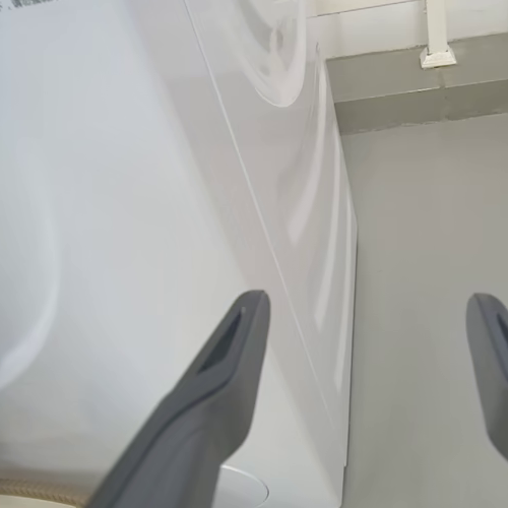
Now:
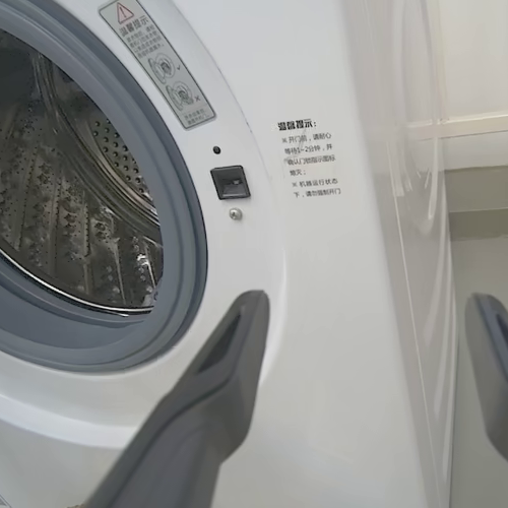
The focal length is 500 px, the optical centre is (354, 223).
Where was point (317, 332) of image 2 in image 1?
[104, 234]
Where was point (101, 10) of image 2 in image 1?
out of view
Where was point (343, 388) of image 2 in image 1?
[164, 307]
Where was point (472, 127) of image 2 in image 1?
[363, 1]
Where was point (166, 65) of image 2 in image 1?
out of view
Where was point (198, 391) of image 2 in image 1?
on the gripper
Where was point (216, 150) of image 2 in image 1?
out of view
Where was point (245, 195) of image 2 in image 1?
out of view
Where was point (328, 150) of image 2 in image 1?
out of view
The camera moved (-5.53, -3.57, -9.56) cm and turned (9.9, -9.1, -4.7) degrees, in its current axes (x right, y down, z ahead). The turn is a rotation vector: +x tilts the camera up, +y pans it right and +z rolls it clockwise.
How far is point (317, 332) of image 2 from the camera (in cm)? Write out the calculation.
Match in image 1: (104, 234)
Lens distortion: small
With the camera's turn undone = (104, 234) rotated by (-9.9, 9.1, 4.7) degrees = (190, 302)
Shift in x = 190 - 317 = -127 px
Pixels from centre = 190 - 354 = -164 px
Depth = (focal length × move right - pixels from centre × move ahead) / shift = (500 × (-5.53) - (-164) × (-9.56)) / (-127) = (-2765 - 1567.84) / (-127) = -4332.84 / (-127) = 34.1 cm
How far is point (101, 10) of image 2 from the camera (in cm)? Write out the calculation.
Match in image 1: out of view, so can't triangulate
Depth by eye ≈ 28.1 cm
